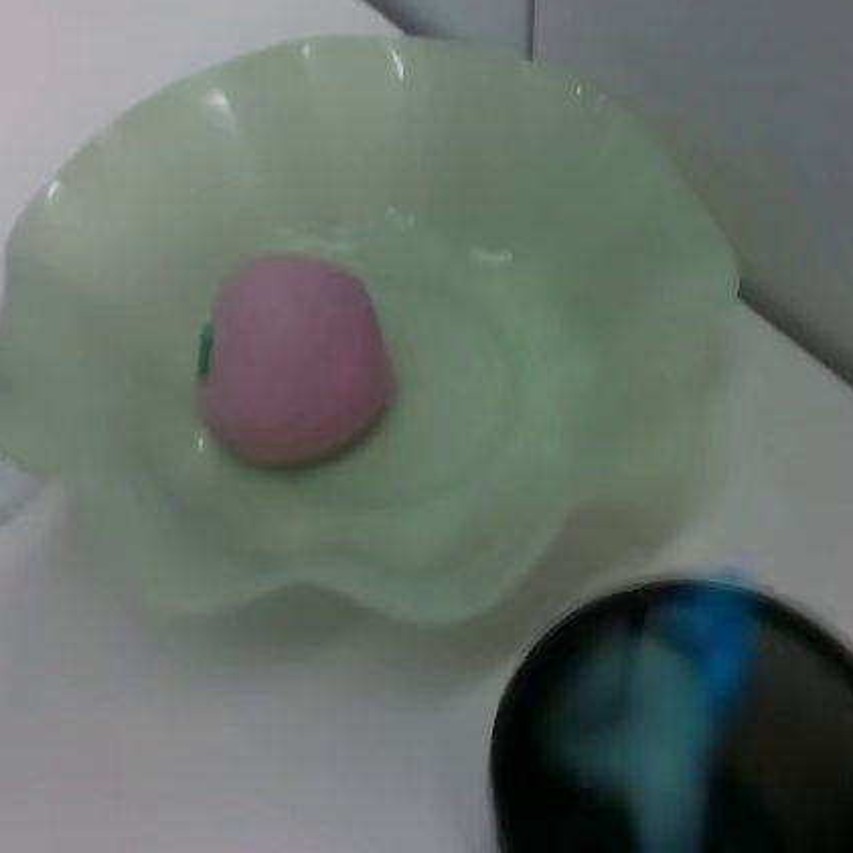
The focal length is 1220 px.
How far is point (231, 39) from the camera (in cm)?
50.7
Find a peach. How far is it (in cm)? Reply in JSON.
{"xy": [292, 361], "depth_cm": 35.7}
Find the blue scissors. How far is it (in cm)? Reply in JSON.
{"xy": [698, 663], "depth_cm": 26.5}
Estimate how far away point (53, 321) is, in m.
0.373
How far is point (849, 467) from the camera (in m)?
0.396
